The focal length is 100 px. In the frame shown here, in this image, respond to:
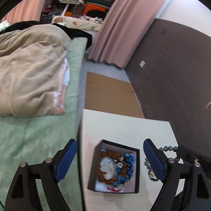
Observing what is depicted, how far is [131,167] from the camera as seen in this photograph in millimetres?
207

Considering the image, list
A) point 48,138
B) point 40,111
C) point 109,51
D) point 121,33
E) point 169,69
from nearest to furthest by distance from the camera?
point 48,138
point 40,111
point 169,69
point 121,33
point 109,51

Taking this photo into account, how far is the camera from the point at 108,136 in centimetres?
29.0

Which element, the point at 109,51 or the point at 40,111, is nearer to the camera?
the point at 40,111

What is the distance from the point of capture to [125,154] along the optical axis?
0.747ft

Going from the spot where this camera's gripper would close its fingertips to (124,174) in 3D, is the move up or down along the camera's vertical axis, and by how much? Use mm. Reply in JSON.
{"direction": "down", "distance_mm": 115}

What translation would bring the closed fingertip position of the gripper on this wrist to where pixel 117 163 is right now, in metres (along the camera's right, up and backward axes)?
(0.022, -0.096, -0.087)

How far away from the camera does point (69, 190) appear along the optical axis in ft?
0.510

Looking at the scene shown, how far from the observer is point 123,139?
30.1 cm

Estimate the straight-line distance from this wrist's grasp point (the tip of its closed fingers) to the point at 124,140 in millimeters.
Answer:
192

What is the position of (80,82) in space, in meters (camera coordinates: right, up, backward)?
(-0.283, 0.263, -1.112)

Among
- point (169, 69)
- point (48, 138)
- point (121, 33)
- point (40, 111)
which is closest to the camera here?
point (48, 138)

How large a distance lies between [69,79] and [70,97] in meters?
0.101

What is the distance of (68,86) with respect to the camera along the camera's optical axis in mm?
371

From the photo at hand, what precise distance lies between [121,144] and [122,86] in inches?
45.79

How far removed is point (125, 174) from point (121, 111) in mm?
868

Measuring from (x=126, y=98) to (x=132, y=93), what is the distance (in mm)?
198

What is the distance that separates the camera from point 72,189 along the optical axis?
0.161 m

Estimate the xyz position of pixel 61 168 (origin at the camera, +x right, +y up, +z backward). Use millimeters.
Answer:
(-38, -52, -67)

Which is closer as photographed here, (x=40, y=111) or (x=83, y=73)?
(x=40, y=111)

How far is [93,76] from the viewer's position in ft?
4.220

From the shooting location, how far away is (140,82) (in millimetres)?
1298

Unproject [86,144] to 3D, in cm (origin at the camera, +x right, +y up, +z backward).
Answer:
(-5.0, -10.3, -24.7)

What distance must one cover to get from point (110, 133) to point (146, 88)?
1044 millimetres

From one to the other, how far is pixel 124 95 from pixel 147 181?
108.9 centimetres

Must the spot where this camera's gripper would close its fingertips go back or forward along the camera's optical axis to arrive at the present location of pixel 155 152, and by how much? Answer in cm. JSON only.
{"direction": "back", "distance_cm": 5.0}

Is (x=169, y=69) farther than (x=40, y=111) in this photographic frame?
Yes
